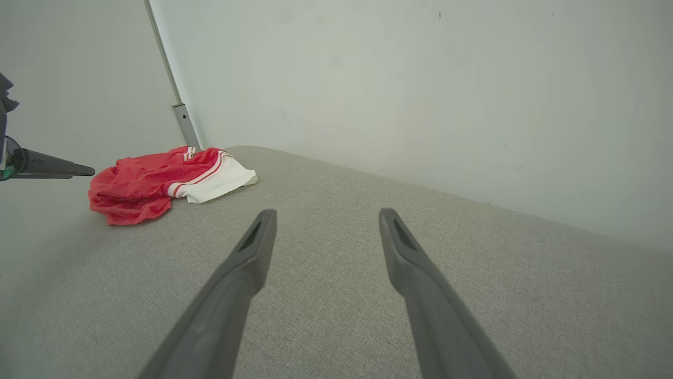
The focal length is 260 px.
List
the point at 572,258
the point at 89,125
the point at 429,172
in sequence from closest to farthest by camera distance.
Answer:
the point at 572,258
the point at 429,172
the point at 89,125

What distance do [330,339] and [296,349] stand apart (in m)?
0.03

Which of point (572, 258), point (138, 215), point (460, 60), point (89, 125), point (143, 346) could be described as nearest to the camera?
point (143, 346)

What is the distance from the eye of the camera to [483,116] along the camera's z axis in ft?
1.44

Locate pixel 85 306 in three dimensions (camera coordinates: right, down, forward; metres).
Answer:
(-0.258, 0.123, 0.254)

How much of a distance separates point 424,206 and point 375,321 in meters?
0.18

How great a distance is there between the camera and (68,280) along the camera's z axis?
28.6 cm

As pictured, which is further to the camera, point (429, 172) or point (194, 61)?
point (194, 61)

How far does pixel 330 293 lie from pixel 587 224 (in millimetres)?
474

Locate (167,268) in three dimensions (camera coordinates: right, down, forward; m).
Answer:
(-0.181, 0.087, 0.274)

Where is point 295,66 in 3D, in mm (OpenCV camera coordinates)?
(-95, -293, 615)

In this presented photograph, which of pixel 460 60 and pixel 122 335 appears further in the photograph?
pixel 460 60

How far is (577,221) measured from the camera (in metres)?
0.43

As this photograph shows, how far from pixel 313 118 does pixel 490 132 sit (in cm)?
39.7

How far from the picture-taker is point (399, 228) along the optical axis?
95 mm

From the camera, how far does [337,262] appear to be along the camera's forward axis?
25.9 cm

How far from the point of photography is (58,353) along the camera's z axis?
219mm

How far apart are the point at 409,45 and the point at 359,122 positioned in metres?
0.18

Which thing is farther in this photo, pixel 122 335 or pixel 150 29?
pixel 150 29

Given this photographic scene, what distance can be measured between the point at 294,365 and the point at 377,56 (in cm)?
50.8

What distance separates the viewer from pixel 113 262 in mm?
294

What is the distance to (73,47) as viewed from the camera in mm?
676

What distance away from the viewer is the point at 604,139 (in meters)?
0.36
